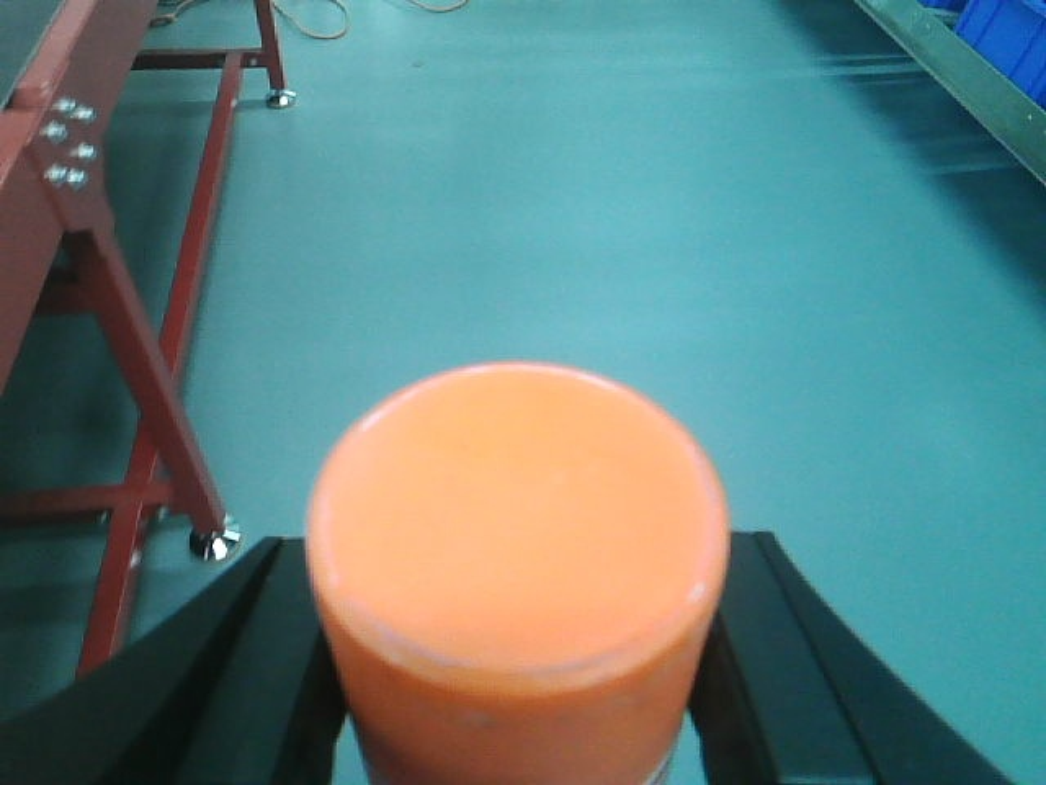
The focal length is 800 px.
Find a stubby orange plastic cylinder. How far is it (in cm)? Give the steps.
Position in the image: (515, 509)
Opposite edges: (309, 574), (724, 574)
Apparent size = 724 - 309 = 415 px
Actual size ≈ 4.8 cm
Distance = focal length * actual size / apparent size = 800 * 4.8 / 415 = 9.3 cm
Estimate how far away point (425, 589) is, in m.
0.090
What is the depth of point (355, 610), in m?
0.089
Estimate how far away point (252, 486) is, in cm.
133.7
